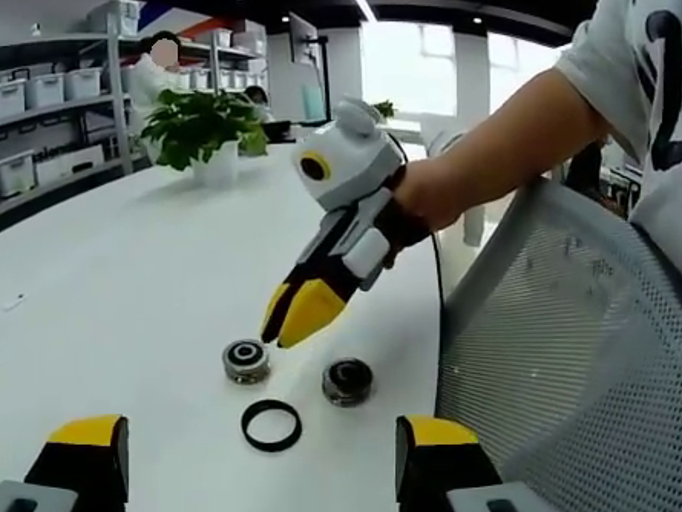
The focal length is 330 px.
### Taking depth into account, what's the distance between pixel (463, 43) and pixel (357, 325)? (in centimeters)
Best guess: 601.1 cm.

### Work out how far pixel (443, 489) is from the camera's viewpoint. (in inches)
It's roughly 2.5 in from the lens.

